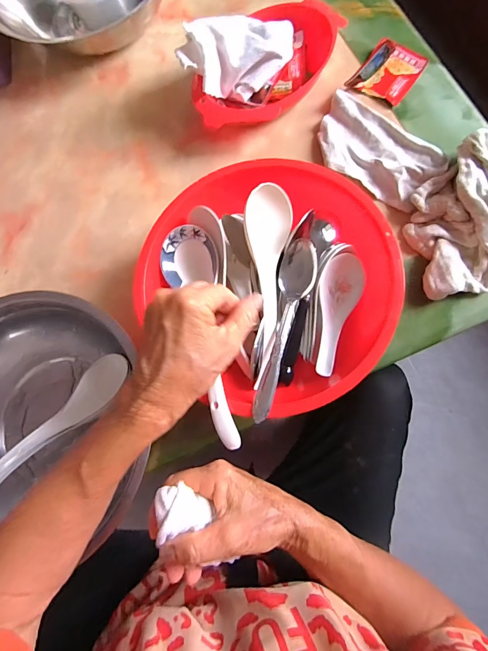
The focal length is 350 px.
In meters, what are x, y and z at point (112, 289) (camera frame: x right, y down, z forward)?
(-0.163, -0.047, 0.451)

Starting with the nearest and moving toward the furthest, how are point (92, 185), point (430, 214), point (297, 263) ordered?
point (297, 263) < point (430, 214) < point (92, 185)

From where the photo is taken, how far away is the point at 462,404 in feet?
2.570

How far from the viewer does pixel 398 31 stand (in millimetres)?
448

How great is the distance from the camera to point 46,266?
1.514 ft

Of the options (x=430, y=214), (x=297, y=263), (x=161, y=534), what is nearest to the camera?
(x=161, y=534)

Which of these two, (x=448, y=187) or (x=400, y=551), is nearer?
(x=448, y=187)

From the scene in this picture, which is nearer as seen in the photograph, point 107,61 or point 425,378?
point 107,61

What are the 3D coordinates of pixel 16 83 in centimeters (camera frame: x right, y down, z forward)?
(-34.8, -37.3, 53.8)

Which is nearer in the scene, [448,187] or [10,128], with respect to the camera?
[448,187]

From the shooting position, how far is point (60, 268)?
18.07 inches

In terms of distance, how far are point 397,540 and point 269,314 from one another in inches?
26.66

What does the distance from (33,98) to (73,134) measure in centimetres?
11.0

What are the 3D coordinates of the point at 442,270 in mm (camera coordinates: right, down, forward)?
(211, -59, 360)

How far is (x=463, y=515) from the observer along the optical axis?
754 mm

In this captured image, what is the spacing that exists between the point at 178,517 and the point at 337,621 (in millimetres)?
143

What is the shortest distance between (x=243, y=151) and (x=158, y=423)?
0.363 m

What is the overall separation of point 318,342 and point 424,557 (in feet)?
2.192

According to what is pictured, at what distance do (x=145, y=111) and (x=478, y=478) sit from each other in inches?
37.02

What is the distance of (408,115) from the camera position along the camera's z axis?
42.0 centimetres

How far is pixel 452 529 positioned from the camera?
751 mm

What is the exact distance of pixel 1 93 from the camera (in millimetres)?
539

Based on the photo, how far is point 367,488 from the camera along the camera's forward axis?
412mm
